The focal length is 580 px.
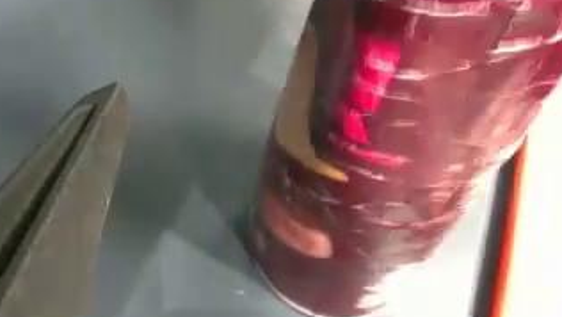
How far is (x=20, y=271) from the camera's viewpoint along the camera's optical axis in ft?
0.266

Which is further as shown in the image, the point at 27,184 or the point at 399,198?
the point at 399,198

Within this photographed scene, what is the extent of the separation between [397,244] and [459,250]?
0.281 feet

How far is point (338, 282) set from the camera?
0.169m

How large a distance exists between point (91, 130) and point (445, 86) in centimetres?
6.5

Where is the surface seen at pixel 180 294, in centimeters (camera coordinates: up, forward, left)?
(-4.7, 20.7, 3.4)

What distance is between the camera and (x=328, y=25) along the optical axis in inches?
4.38

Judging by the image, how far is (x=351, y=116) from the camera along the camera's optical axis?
0.117m

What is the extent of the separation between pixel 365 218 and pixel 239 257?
0.087m

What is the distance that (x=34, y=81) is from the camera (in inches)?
10.05

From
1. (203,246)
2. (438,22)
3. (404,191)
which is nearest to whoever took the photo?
(438,22)

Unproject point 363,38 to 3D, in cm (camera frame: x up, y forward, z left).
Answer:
(2.1, 10.3, -1.5)

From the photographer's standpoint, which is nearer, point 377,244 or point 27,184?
point 27,184

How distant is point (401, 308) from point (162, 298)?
83 millimetres

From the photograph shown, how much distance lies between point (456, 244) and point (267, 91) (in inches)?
4.08

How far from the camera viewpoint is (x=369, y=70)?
4.20 inches

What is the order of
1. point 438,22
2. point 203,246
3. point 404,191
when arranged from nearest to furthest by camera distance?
point 438,22 < point 404,191 < point 203,246

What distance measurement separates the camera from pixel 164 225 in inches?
8.74

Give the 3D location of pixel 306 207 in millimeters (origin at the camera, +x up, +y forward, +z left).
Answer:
(-12, 149, -7)

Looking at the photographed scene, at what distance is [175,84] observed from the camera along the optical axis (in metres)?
0.261

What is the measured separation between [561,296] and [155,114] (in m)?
0.185

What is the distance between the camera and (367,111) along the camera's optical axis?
114 millimetres

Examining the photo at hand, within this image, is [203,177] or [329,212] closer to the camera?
[329,212]
